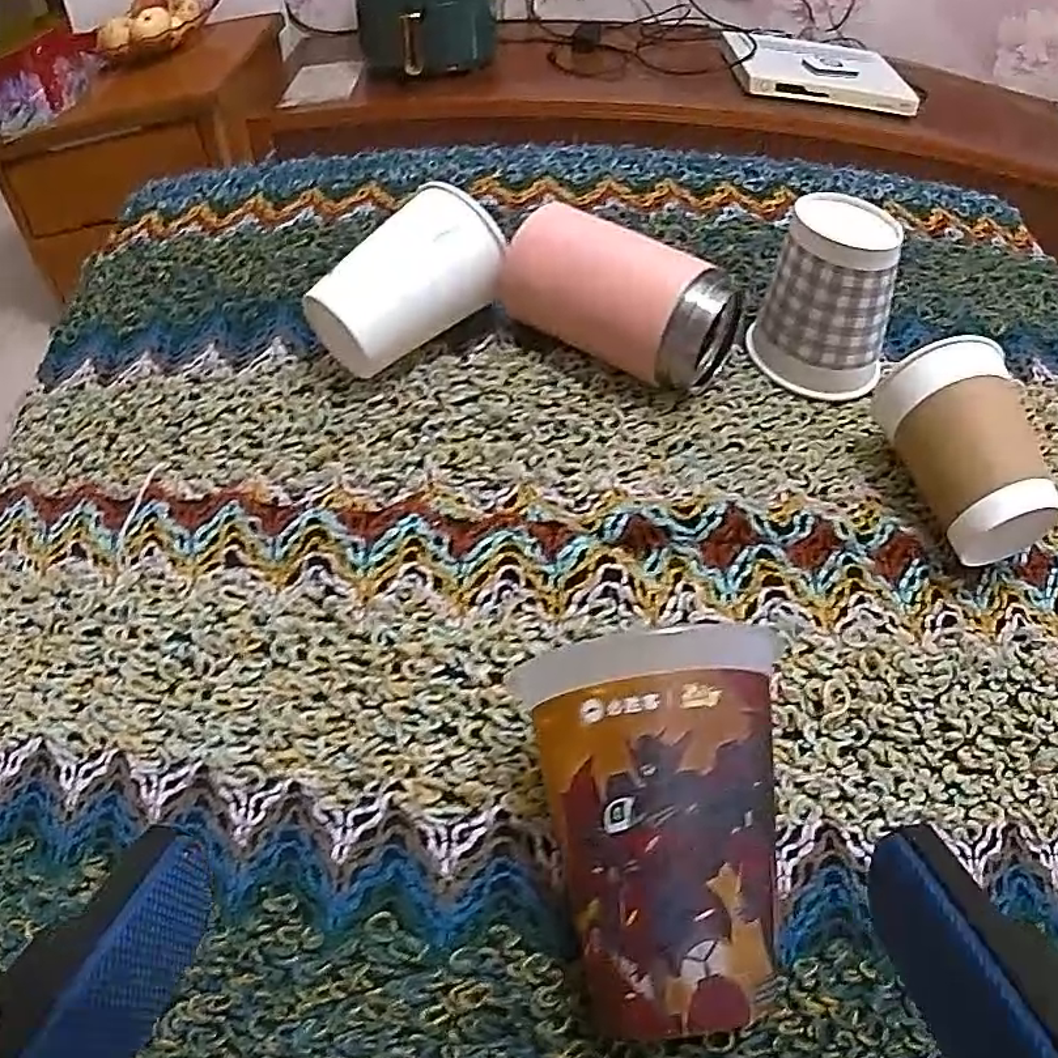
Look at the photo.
If the aim is to nudge the pink steel tumbler so it ends up further from the checked cup @ 829,298, should the gripper contact the pink steel tumbler on its left or right side from the camera's perspective?
(1) right
(2) left
1
Scanning the photo bottom row first and moving up, which gets encountered earlier, the printed cup @ 666,844 or the brown sleeved cup @ 967,443?
(1) the printed cup
(2) the brown sleeved cup
1
If this image were shown on a transparent display and viewed from its back, is the pink steel tumbler to the left or right of the checked cup @ 829,298?
(1) left
(2) right
2
If you cut the picture in two and binned the half without the part of the knitted zigzag cloth @ 294,543, which half, left or right, did you bin?
(1) right
(2) left
1
Which way would a fan aimed from the white cup @ 404,281 at the brown sleeved cup @ 967,443 push the air, left or right as seen by the camera?
(1) right
(2) left
1
Trimming the image from the bottom edge upward, which of the pink steel tumbler or the printed cup @ 666,844 stays visible longer?
(1) the pink steel tumbler
(2) the printed cup
1
